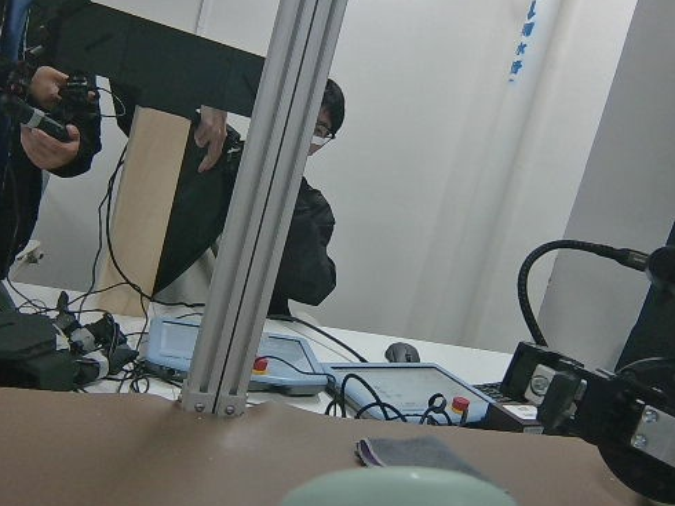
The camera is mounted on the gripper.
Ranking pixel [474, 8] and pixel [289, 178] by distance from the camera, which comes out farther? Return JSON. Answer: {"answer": "pixel [474, 8]"}
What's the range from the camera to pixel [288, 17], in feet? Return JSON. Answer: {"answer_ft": 2}
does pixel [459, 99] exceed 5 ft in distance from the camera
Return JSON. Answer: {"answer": true}
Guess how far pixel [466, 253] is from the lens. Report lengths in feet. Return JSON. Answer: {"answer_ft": 9}
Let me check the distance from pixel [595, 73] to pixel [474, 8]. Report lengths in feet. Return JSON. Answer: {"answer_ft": 2}
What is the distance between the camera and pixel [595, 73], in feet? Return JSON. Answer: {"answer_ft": 8}
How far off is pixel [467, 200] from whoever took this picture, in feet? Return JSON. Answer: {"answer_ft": 9}
